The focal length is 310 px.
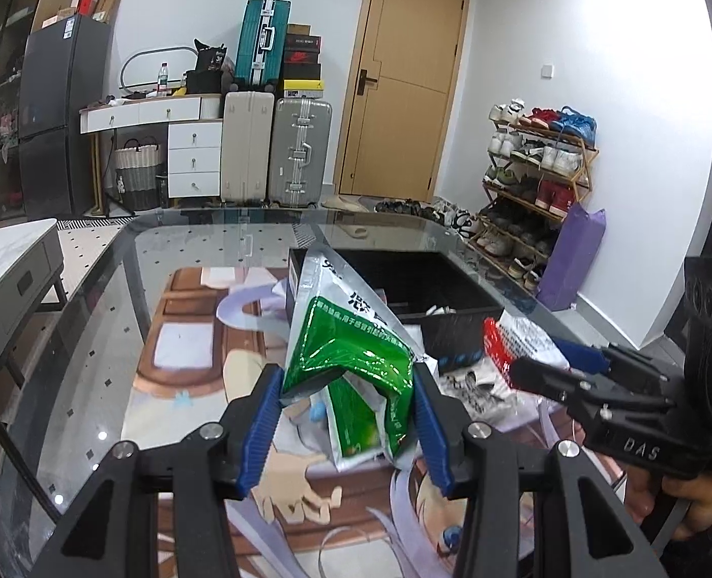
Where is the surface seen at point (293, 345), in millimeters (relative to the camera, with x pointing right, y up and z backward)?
(-22, -20, -110)

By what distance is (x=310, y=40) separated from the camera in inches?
59.55

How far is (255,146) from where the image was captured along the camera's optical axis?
165.5 cm

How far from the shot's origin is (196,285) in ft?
1.10

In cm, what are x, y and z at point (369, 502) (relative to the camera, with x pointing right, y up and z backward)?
(0.9, -13.5, -16.5)

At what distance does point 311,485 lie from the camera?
6.68 inches

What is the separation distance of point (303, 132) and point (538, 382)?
6.099ft

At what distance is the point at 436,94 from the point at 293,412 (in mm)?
2735

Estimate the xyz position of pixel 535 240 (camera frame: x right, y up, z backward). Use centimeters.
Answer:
(97.2, 26.3, -148.3)

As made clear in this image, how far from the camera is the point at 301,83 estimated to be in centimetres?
159.9

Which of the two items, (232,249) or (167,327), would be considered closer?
(167,327)

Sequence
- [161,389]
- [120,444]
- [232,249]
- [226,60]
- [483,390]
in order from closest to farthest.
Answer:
[120,444] → [161,389] → [483,390] → [232,249] → [226,60]

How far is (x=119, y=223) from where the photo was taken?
56.95 inches

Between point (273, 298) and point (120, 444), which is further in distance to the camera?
point (273, 298)

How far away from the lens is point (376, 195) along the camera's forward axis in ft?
8.48

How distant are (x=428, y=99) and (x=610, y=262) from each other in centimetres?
189.6

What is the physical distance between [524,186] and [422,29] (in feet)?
5.26

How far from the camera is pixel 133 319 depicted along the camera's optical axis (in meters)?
0.28

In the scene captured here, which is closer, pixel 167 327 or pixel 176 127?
pixel 167 327

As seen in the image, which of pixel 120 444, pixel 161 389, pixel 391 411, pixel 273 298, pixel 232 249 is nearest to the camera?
pixel 120 444

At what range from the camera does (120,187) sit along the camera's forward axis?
1567mm

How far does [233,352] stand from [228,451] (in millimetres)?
205

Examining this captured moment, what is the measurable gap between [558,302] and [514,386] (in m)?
1.52
